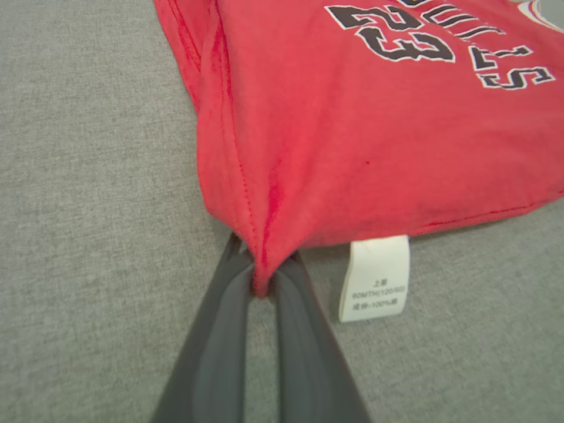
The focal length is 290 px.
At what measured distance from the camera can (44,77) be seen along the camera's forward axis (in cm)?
14.7

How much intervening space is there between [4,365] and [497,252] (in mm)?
219

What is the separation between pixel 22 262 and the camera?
102 mm

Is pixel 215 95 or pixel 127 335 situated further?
pixel 215 95

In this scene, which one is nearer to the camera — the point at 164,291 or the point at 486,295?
the point at 164,291

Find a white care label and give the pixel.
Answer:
(373,279)

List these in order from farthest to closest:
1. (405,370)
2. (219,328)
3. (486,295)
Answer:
(486,295), (405,370), (219,328)

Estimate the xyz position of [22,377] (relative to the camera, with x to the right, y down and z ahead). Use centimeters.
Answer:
(-9.0, 5.8, 8.8)

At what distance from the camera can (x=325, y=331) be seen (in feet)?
0.217

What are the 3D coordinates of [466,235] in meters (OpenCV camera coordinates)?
(0.093, 0.012, 0.154)

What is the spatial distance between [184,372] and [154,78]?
0.166m

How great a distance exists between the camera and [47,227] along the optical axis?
0.110 meters

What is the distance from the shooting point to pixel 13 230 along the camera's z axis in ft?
0.349

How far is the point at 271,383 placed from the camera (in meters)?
0.106

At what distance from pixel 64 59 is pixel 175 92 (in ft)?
0.247

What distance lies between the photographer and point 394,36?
0.220 m

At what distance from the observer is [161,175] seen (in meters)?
0.132

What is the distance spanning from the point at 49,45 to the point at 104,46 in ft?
0.114
